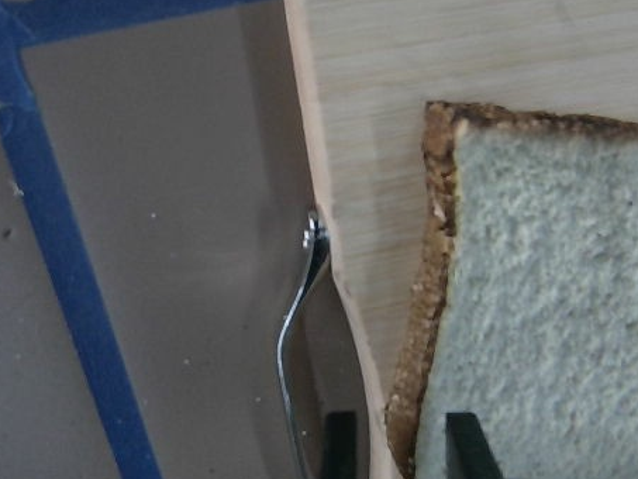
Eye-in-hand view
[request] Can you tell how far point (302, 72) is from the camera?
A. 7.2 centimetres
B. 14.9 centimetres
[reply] B.
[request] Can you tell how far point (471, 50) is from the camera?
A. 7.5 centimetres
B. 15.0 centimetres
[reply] B.
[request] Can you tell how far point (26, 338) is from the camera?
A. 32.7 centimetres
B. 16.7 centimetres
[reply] B.
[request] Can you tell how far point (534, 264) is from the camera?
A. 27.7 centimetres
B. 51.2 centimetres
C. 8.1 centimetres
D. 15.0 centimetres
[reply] D.
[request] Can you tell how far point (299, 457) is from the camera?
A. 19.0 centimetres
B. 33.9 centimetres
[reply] A.
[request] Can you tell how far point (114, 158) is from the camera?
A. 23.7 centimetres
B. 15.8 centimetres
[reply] B.
